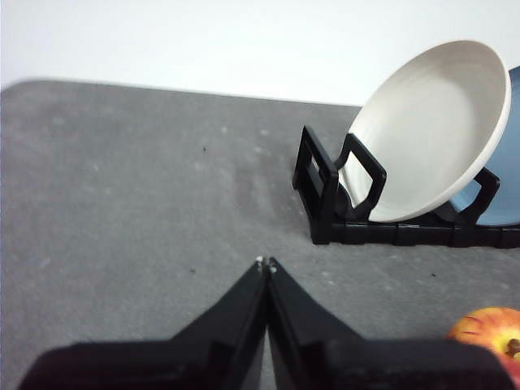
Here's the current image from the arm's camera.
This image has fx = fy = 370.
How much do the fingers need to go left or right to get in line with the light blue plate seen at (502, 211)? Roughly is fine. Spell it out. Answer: twenty-four centimetres right
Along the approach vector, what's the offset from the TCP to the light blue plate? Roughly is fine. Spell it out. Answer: twenty-three centimetres
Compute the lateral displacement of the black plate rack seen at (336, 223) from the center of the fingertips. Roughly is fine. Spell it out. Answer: seven centimetres right
